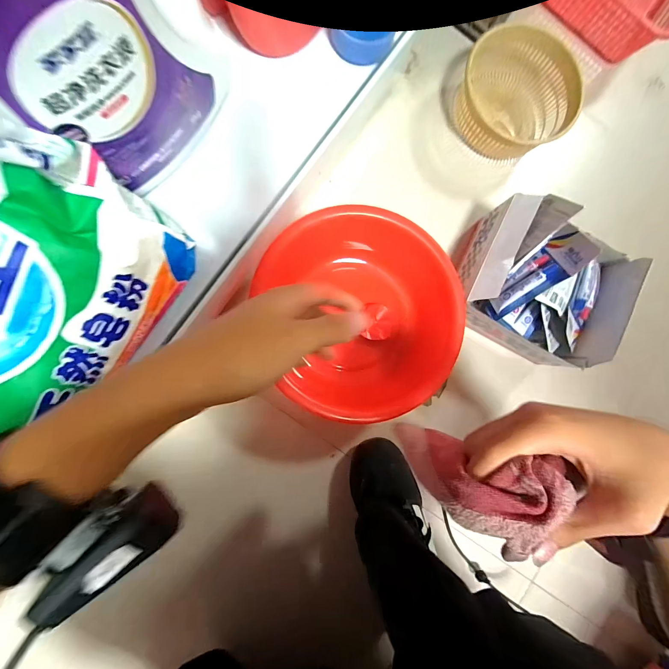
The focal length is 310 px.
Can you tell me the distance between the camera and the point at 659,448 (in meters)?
0.194

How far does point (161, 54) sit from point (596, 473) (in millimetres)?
445

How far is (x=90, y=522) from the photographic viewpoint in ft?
0.514

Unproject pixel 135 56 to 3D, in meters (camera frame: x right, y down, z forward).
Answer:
(-0.151, -0.211, 0.234)

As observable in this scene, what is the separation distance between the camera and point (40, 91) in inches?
8.11

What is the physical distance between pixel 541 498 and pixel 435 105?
67.4cm

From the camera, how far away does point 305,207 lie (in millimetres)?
563

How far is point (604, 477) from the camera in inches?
7.58

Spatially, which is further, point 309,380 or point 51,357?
point 309,380

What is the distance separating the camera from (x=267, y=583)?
0.524 meters

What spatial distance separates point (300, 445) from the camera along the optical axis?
534 mm

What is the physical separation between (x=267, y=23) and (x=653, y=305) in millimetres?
951

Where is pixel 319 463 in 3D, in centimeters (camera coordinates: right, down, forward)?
(-2.6, 22.2, 53.1)

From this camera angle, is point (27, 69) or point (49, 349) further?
point (49, 349)

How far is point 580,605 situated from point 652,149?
106.4 centimetres

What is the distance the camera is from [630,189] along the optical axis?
0.827 metres

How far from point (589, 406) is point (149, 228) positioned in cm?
101.8

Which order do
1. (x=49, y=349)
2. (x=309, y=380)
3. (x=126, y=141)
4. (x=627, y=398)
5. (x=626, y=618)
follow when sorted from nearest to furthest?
(x=49, y=349) < (x=126, y=141) < (x=309, y=380) < (x=626, y=618) < (x=627, y=398)

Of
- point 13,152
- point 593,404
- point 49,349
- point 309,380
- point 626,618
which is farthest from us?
point 593,404

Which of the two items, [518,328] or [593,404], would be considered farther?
[593,404]

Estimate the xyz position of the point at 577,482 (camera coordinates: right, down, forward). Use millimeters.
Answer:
(163, 99, 208)

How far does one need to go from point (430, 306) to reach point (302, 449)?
324 mm

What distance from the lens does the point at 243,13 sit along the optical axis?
0.353 m
